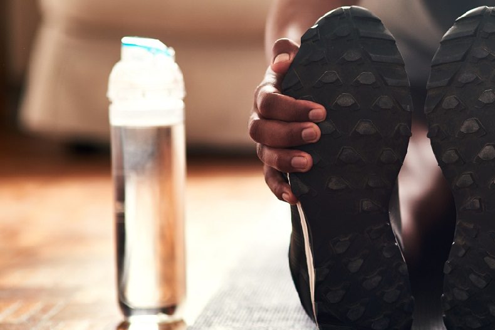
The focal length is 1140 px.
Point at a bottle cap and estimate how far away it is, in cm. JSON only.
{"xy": [145, 72], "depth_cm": 106.3}
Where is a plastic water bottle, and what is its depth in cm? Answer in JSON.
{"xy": [148, 179], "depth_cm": 106.4}
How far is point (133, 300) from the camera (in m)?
1.076
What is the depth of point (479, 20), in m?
0.912
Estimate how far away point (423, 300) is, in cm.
111.4
